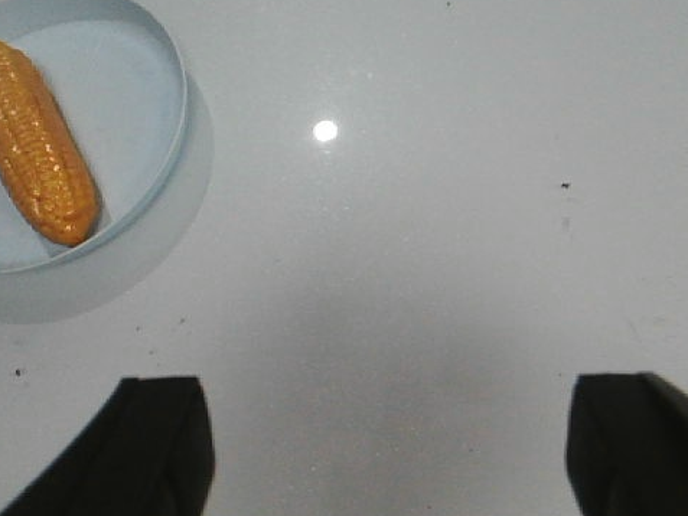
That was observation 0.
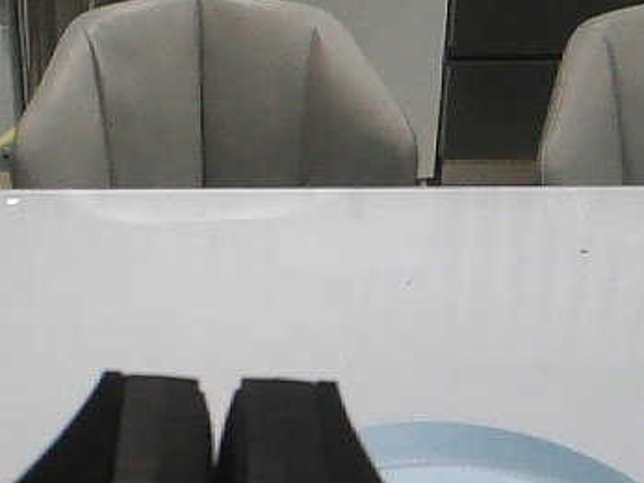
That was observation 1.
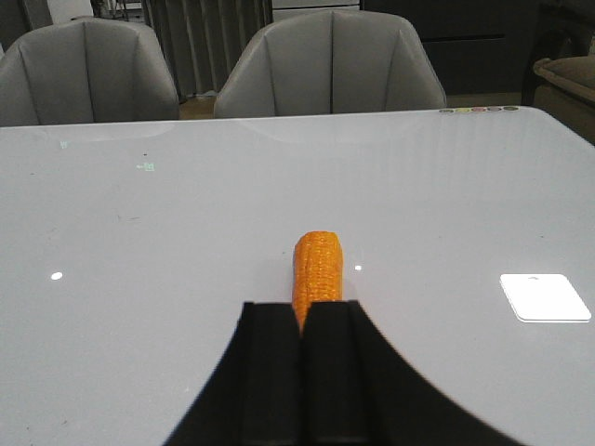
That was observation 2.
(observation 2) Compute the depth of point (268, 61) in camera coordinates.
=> 100.0cm.
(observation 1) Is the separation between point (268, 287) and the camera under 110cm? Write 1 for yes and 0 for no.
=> 1
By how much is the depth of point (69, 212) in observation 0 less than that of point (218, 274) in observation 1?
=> 32.6cm.
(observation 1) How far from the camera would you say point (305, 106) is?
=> 115.4cm.
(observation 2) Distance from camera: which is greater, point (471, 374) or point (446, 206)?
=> Point (446, 206).
